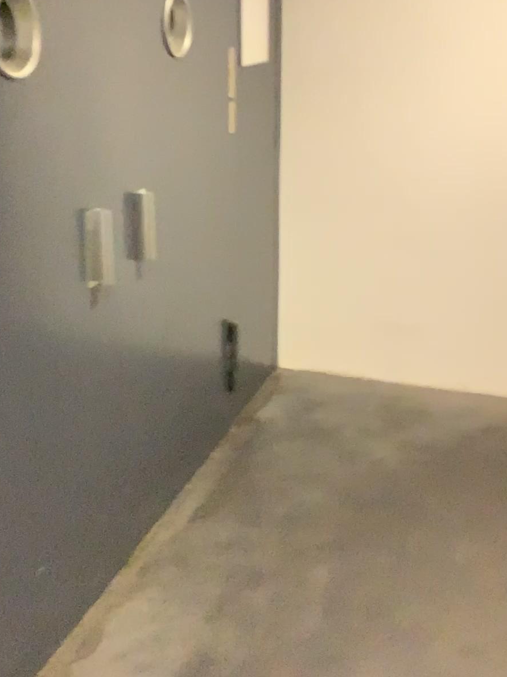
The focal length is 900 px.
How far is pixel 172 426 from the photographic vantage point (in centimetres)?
299

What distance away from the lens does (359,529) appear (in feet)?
9.60

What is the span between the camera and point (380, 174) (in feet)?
12.2

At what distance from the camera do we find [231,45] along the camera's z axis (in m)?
3.14

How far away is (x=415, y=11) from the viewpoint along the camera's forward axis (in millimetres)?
3460

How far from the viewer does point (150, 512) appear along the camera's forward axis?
2889 millimetres

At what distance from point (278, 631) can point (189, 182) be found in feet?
4.50

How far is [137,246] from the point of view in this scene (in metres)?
2.54

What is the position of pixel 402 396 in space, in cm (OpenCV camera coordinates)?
(62, 24, 388)

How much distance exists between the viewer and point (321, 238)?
153 inches

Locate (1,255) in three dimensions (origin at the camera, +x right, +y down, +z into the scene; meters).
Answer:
(-0.55, -0.18, 1.92)

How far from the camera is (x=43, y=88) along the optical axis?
1996 mm

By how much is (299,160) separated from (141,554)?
5.89ft

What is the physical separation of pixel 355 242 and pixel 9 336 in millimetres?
2147

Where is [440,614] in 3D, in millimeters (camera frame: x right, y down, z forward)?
(500, 735, 2537)
